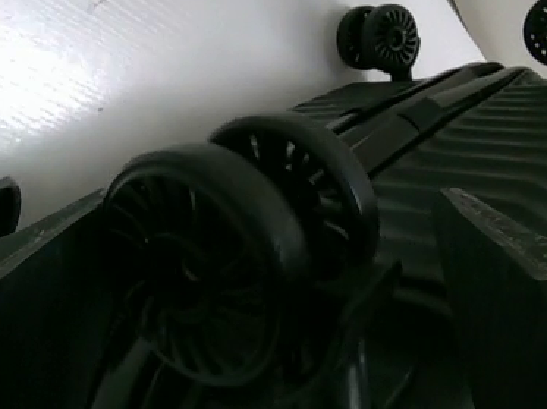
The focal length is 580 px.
Would it be wrong to deny that the caster wheel @ [204, 236] is to the left of the big spoked wheel @ [308, 163], from the camera's perspective?
Yes
A curtain drawn across the picture starting from the right side would cover which first, the big spoked wheel @ [308, 163] or the caster wheel @ [204, 236]?
The big spoked wheel
If you cropped rows off the top of the photo one at a time, which of the caster wheel @ [204, 236] or the big spoked wheel @ [308, 163] would disappear first?
The big spoked wheel
